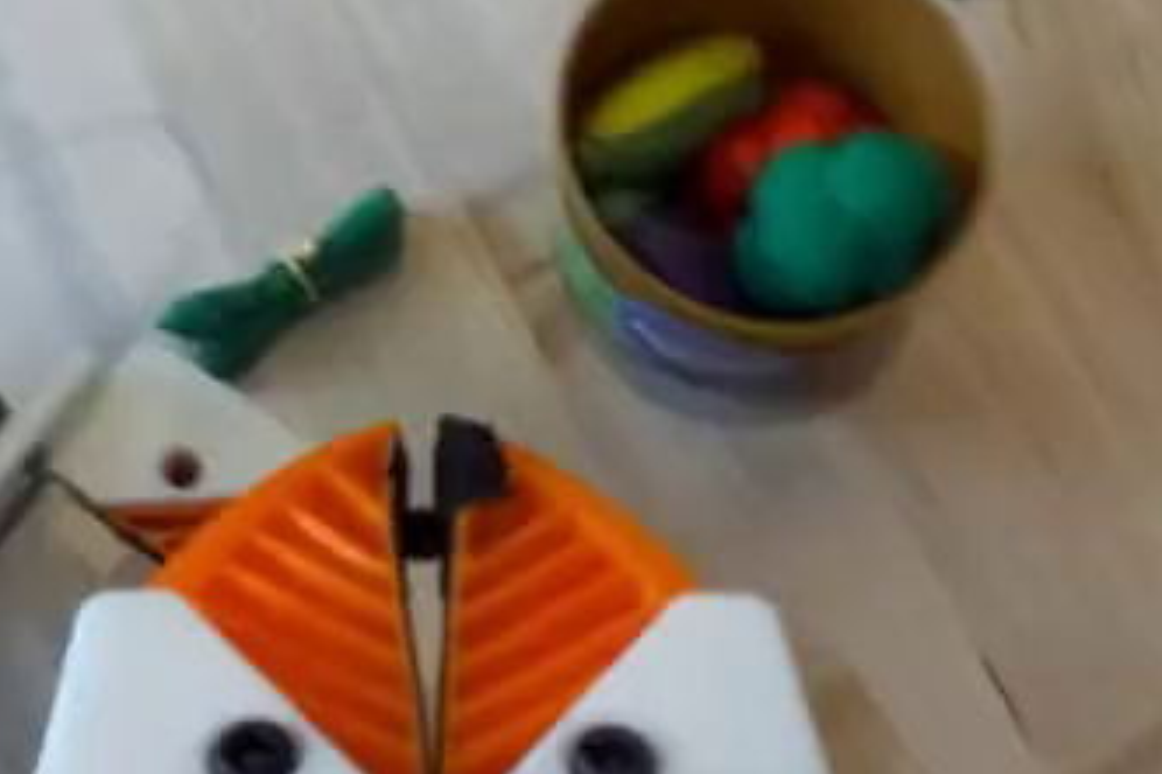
**How wide is the green ball, for grasping purposes in inches?**
The physical width of the green ball comes out to 2.7 in.

**The green ball is how far from the camera in inches?**
The z-distance from the camera to the green ball is 15.8 in.

